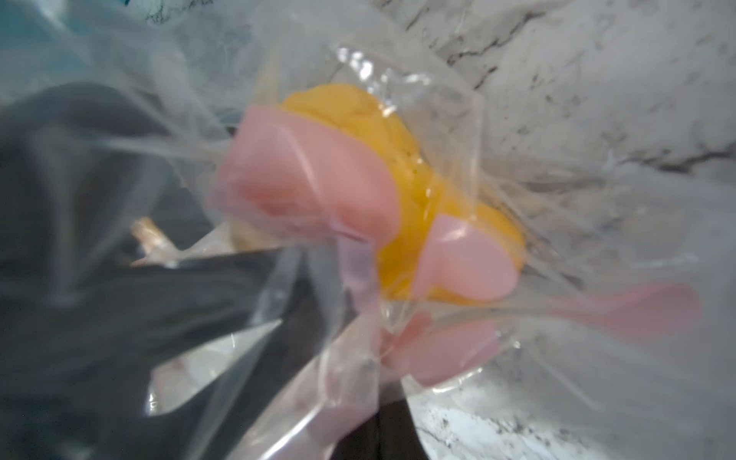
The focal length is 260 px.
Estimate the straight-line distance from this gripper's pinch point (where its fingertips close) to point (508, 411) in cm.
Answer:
5.3

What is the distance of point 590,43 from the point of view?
73 millimetres

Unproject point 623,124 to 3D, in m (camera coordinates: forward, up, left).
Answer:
(0.071, 0.027, -0.070)

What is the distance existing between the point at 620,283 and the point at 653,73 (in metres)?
0.053

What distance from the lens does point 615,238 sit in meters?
0.074

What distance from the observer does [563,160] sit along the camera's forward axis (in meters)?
0.079

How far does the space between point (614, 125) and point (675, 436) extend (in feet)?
0.272

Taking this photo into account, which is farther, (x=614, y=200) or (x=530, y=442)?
(x=530, y=442)

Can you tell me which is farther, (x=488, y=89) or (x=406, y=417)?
(x=488, y=89)

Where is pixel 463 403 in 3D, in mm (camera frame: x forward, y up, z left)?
(106, -67, -39)

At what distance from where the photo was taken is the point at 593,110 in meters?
0.074

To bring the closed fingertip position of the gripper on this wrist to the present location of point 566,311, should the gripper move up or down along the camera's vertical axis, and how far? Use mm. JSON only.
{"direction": "up", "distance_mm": 26}

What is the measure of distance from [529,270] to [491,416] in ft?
0.188

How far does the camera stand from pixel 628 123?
70mm

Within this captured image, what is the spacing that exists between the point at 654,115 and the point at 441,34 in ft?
0.222

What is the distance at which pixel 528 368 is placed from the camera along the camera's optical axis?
0.091 m

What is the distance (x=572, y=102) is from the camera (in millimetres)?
76

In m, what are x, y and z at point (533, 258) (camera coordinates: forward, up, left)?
(0.086, -0.009, -0.055)

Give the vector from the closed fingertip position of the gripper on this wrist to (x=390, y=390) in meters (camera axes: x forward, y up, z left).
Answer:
(-0.022, 0.008, -0.005)

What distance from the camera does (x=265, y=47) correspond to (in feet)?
0.489

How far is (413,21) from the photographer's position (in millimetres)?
99

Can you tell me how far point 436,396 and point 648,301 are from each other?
0.265 ft

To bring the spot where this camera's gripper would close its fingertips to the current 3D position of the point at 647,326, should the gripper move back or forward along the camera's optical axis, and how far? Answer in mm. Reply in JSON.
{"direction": "back", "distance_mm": 23}

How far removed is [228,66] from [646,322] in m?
0.238

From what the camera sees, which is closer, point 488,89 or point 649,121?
point 649,121
